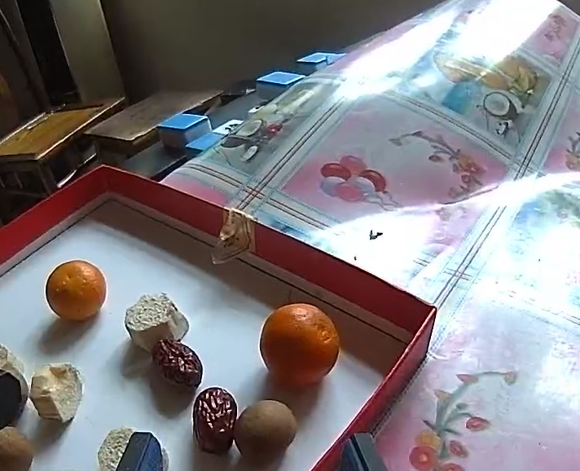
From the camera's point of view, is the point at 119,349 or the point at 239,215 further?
the point at 239,215

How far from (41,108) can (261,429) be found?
1.836 metres

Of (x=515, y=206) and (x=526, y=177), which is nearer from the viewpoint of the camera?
(x=515, y=206)

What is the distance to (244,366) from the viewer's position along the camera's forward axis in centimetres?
22.7

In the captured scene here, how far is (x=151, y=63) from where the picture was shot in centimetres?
189.2

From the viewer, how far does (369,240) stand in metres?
0.311

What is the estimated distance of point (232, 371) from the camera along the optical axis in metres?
0.224

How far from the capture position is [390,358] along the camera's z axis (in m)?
0.227

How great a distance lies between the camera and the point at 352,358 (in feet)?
0.748

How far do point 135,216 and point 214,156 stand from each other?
3.07 inches

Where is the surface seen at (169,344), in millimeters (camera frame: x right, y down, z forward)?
(-55, 49, 220)

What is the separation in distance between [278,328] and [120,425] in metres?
0.083

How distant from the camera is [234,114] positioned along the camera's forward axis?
47.7 centimetres

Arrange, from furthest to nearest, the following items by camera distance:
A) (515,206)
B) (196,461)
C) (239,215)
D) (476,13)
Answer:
(476,13) → (515,206) → (239,215) → (196,461)

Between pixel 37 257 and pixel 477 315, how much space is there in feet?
0.921

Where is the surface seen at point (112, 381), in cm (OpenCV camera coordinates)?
(-8.5, 6.9, 22.3)

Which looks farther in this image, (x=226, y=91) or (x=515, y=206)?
(x=226, y=91)

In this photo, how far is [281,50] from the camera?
5.162 feet

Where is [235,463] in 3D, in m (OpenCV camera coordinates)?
(-0.021, 0.091, 0.186)

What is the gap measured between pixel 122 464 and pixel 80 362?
155mm

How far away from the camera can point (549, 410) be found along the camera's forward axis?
0.194 m

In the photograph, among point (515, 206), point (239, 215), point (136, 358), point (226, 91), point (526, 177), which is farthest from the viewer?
point (226, 91)

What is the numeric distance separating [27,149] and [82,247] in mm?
1234
